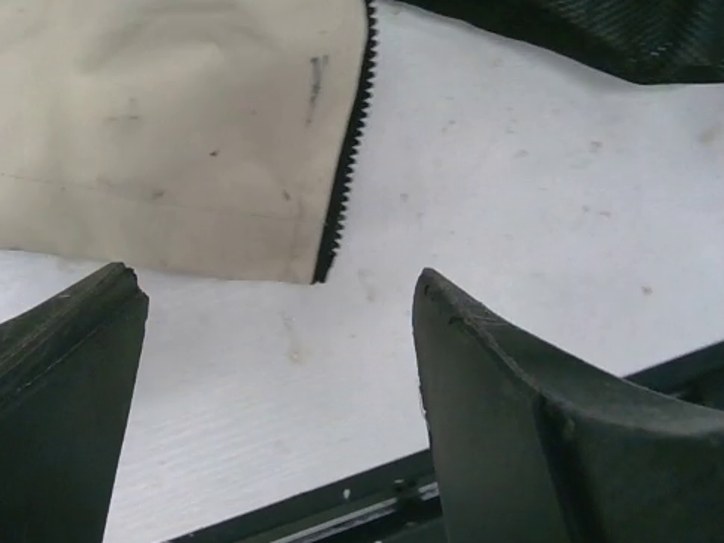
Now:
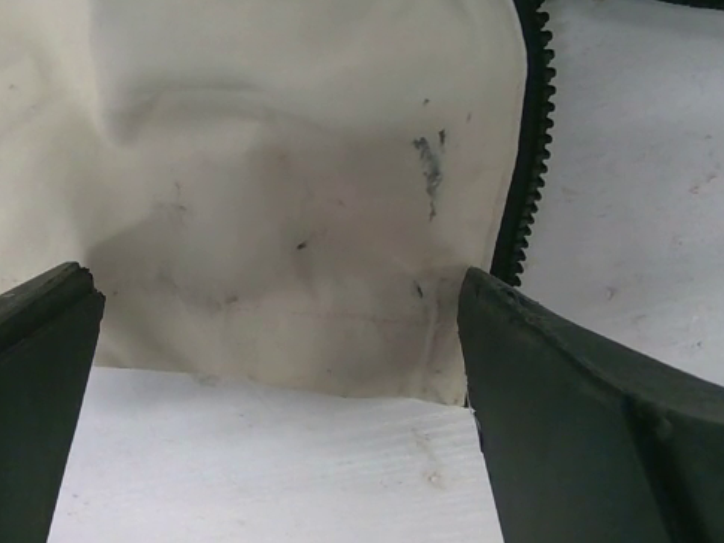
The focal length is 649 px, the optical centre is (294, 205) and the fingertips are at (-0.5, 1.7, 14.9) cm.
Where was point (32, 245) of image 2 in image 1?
[8, 142]
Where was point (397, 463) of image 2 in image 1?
[269, 343]
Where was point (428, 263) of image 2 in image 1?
[300, 171]
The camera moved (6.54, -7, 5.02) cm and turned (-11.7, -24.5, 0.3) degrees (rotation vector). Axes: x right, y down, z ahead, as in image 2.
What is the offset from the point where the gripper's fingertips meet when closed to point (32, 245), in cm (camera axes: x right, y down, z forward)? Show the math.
In image 1: (8, 142)
Lens distortion: small
Without the rotation = (8, 142) rotated by (11.7, 24.5, -0.3) degrees = (297, 14)
Disparity in x = 297 - 32 = 265 px
Pixels from centre = 297 - 294 = 3 px
Depth = (focal length * move right - pixels from centre * move ahead) / disparity = (649 * 6.54 - 3 * 5.02) / 265 = (4244.46 - 15.06) / 265 = 4229.4 / 265 = 16.0 cm
Right of the camera = (x - centre x) * depth / focal length = (32 - 294) * 16.0 / 649 = -6.5 cm
Down from the camera = (y - centre y) * depth / focal length = (245 - 205) * 16.0 / 649 = 1.0 cm
From the fingertips = (right, down, depth) - fingertips = (-6.5, 1.0, 16.0) - (-0.5, 1.7, 14.9) = (-6.0, -0.7, 1.1) cm
Is that point where the fingertips would close? no
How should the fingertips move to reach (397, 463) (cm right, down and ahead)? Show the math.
In image 1: (269, 343)
Lens distortion: small
Without the rotation = (269, 343) rotated by (11.7, 24.5, -0.3) degrees = (559, 211)
Disparity in y = 211 - 463 = -252 px
Pixels from centre = 211 - 205 = 6 px
Depth = (focal length * move down - pixels from centre * move ahead) / disparity = (649 * (-7) - 6 * 5.02) / (-252) = (-4543 - 30.12) / (-252) = -4573.12 / (-252) = 18.1 cm
Right of the camera = (x - centre x) * depth / focal length = (397 - 294) * 18.1 / 649 = 2.9 cm
Down from the camera = (y - centre y) * depth / focal length = (463 - 205) * 18.1 / 649 = 7.2 cm
From the fingertips = (right, down, depth) - fingertips = (2.9, 7.2, 18.1) - (-0.5, 1.7, 14.9) = (3.4, 5.5, 3.2) cm
Is that point where the fingertips would close? no
